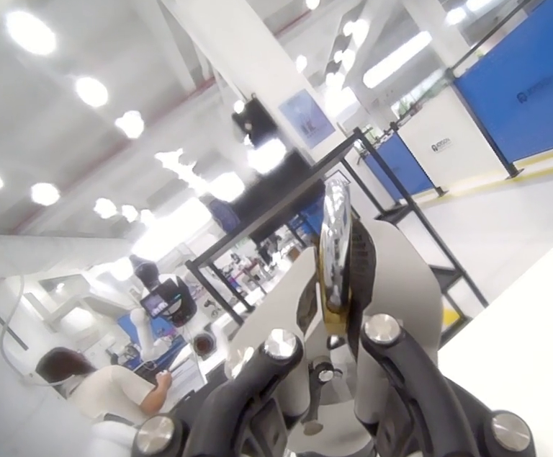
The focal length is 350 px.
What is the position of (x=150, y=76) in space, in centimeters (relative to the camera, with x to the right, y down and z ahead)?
(-138.8, -167.6, 423.4)

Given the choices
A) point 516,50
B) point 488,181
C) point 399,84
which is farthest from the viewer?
point 399,84

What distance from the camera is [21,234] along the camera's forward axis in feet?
17.87

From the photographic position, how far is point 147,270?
272.6 cm

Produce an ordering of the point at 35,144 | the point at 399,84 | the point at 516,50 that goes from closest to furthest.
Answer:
the point at 516,50, the point at 35,144, the point at 399,84

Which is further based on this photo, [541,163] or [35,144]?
[35,144]

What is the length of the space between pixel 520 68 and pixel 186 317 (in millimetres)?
3065

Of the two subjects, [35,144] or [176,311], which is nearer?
[176,311]

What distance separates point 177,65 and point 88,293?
374.6 cm

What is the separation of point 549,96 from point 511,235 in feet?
3.49

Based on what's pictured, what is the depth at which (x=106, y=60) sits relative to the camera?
3.75 metres

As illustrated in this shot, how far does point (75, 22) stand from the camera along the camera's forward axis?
324.3cm

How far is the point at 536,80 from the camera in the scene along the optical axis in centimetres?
223.7

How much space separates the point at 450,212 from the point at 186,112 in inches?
141.97

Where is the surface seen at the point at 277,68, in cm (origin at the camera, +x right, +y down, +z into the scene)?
(0.8, -125.3, 285.4)

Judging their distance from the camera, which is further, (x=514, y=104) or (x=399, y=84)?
(x=399, y=84)

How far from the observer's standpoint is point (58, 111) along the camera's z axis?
4.02m

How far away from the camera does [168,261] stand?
18.718 feet

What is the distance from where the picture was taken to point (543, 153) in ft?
8.32

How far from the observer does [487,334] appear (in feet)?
1.75

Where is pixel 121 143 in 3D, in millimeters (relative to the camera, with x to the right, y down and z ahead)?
(-2004, -1083, 4989)

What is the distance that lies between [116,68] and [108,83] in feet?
0.63

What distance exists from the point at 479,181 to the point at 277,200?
9.601 ft
